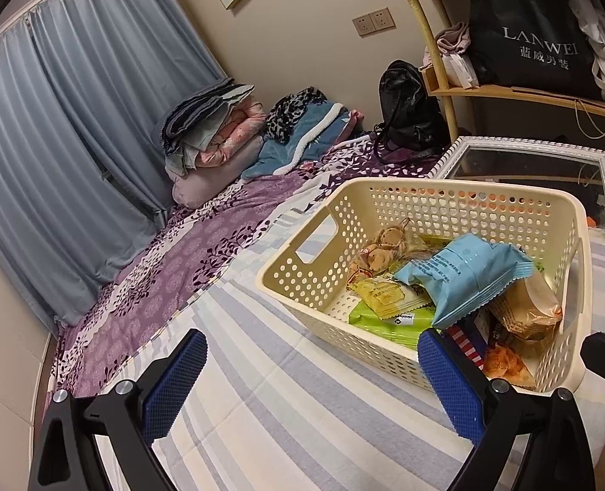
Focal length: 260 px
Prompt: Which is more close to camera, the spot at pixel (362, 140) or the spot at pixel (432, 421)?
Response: the spot at pixel (432, 421)

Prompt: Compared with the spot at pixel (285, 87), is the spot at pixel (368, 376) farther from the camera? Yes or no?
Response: no

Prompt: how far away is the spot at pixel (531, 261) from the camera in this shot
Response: 11.4 cm

